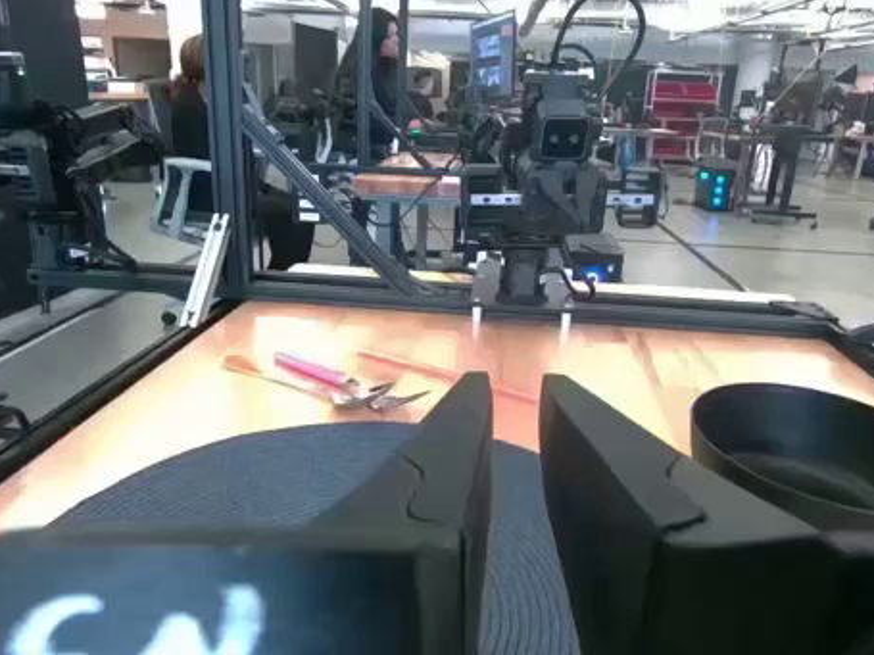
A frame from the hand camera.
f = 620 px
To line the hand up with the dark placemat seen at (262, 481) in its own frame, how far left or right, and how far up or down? 5.6 in left / 8.1 in down
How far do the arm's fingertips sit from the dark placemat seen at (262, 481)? 14.0 in
